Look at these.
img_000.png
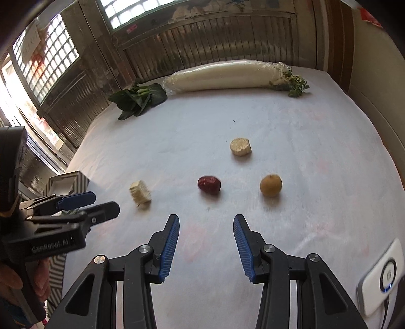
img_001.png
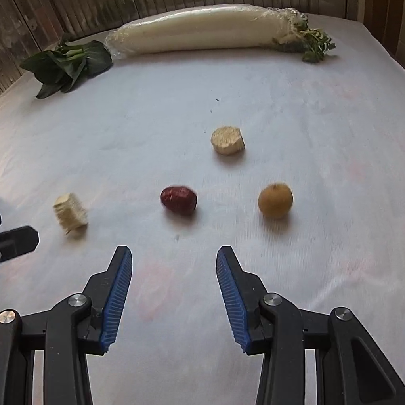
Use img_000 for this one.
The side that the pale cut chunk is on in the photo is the left.
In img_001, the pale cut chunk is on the left.
